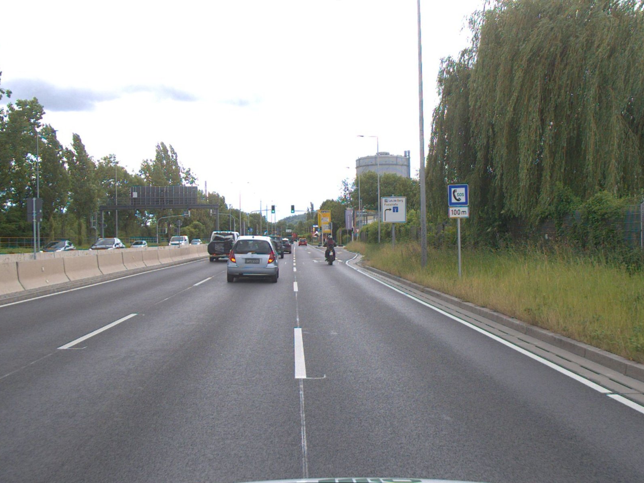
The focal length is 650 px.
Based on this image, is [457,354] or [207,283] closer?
[457,354]

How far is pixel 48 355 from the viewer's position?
859cm

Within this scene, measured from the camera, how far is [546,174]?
73.2 feet

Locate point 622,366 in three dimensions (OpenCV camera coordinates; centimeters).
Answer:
(361, 143, 774)

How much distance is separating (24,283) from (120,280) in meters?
5.59

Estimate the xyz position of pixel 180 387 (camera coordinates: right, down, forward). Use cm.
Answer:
(-147, 145, 681)

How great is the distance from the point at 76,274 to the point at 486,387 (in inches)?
690

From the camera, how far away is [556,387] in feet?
22.5

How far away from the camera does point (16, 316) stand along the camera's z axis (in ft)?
41.4

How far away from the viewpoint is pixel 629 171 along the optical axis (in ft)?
79.4

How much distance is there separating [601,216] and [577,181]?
6.04 metres

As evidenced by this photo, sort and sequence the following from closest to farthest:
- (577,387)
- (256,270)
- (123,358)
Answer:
(577,387) < (123,358) < (256,270)

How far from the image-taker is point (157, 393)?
21.6ft

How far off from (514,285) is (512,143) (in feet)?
36.9

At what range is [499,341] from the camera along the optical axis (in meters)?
9.92

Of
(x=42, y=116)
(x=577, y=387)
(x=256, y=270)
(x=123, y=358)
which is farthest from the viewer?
(x=42, y=116)

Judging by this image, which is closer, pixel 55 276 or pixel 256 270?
pixel 55 276

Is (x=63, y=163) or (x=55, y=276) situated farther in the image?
(x=63, y=163)

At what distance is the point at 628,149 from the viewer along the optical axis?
24204 mm

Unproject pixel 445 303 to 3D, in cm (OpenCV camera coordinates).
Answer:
(300, 144, 1572)

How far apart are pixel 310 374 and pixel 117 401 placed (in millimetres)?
2203

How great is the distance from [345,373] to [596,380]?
284cm

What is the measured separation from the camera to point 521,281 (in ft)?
42.3
